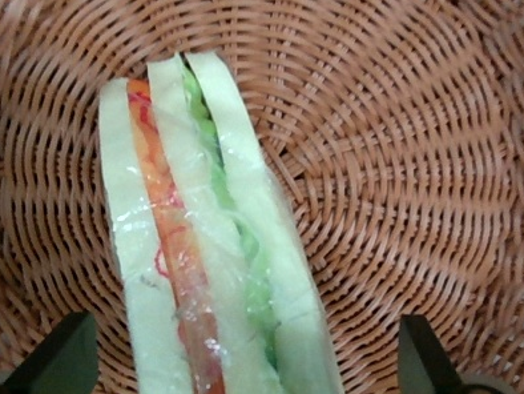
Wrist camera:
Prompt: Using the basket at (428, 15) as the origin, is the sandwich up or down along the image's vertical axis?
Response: down

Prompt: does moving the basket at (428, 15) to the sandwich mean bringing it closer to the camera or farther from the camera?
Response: closer

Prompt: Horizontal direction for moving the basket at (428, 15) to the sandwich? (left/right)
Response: left

